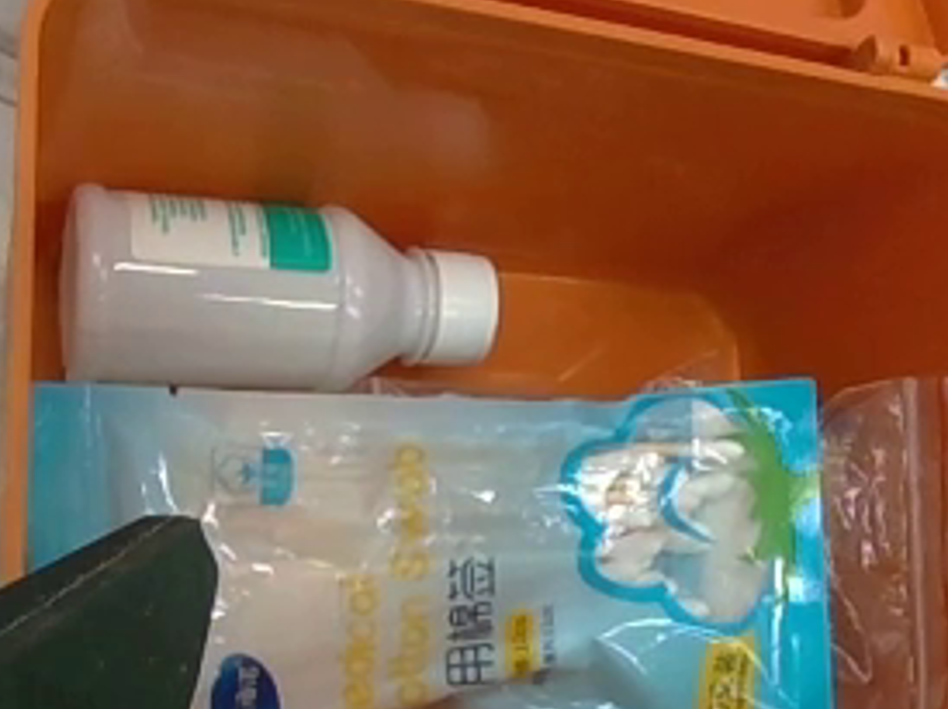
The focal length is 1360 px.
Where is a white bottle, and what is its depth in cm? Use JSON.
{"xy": [240, 278], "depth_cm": 30.3}
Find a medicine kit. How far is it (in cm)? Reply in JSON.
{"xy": [569, 191], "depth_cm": 34.2}
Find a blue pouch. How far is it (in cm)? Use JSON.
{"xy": [465, 589], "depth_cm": 28.9}
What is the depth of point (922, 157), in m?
0.327
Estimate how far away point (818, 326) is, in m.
0.379
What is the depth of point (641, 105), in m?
0.300
